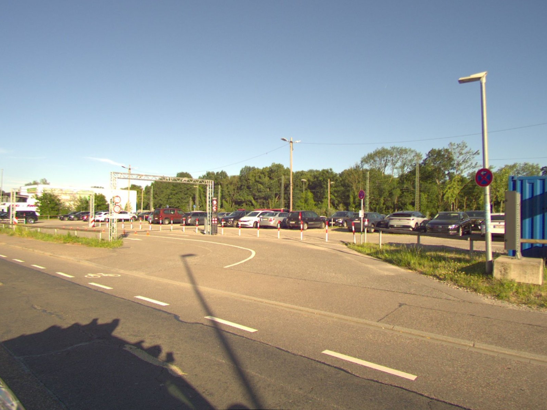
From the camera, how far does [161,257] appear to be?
12.8 metres

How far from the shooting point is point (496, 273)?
7.32 metres

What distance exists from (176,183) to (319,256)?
11149 millimetres

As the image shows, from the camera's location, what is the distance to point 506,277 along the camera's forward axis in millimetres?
7205

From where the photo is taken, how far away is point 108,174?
16690mm

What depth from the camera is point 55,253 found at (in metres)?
14.0

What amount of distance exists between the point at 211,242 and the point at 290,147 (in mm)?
17501

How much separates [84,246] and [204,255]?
6.83 m

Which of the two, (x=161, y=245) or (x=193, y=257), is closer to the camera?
(x=193, y=257)

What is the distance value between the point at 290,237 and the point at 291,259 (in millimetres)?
9457

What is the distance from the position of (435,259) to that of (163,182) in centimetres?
1465

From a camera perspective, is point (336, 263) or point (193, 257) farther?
point (193, 257)

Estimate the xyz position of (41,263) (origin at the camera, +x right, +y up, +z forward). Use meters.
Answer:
(-7.87, -1.93, 11.16)

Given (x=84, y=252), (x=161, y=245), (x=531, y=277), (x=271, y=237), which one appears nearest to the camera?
(x=531, y=277)

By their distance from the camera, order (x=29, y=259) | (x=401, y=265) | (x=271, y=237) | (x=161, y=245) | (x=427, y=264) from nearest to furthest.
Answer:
(x=427, y=264) → (x=401, y=265) → (x=29, y=259) → (x=161, y=245) → (x=271, y=237)

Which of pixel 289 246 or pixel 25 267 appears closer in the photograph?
pixel 25 267

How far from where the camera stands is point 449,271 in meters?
8.65

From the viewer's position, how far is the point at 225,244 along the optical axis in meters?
16.6

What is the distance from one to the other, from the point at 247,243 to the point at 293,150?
17.5 m

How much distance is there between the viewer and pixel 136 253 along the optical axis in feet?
45.8

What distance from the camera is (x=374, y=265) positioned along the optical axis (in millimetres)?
10519

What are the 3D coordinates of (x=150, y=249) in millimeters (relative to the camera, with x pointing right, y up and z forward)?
(-5523, -1959, 15016)

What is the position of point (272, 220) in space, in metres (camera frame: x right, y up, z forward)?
(-0.10, -1.28, 28.10)
